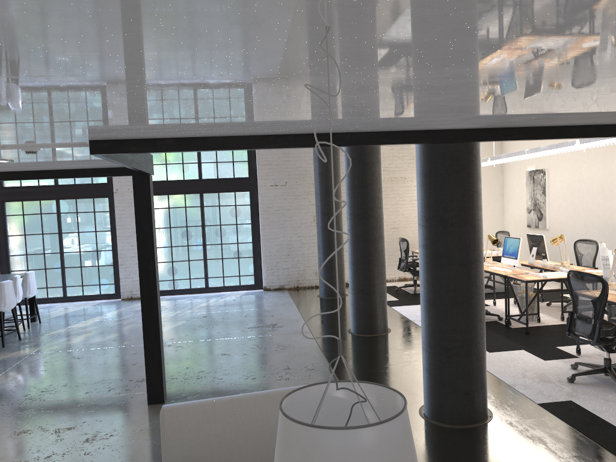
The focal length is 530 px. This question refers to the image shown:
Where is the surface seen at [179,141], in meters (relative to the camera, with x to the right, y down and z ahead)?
(-0.77, -0.59, 3.20)

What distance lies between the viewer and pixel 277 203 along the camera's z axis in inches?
458

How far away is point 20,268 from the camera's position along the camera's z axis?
1134 cm

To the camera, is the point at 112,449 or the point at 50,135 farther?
the point at 112,449

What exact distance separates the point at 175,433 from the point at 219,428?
0.75 feet

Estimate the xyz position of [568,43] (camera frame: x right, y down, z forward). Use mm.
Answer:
(763, -575, 1564)

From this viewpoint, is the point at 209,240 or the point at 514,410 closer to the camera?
the point at 514,410

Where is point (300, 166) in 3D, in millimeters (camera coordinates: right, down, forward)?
(-164, -1591, 11641)

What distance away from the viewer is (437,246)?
14.1 feet

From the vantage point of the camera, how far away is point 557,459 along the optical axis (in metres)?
3.70

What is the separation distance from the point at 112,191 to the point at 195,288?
2733mm

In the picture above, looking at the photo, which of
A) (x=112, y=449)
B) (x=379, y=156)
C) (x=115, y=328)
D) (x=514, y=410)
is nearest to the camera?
(x=112, y=449)

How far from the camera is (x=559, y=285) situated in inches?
405

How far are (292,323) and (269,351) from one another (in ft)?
5.12

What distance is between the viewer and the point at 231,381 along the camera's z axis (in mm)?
5714

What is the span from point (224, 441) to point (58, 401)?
3.28 m

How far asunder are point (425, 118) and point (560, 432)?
2803mm

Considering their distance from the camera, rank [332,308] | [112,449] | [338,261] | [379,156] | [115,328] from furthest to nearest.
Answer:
[338,261] > [332,308] > [115,328] > [379,156] > [112,449]

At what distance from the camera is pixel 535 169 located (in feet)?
35.5

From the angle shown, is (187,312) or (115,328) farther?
(187,312)

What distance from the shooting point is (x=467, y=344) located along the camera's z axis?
14.1 feet

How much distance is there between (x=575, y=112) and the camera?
2.93m

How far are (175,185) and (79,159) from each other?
24.7 ft
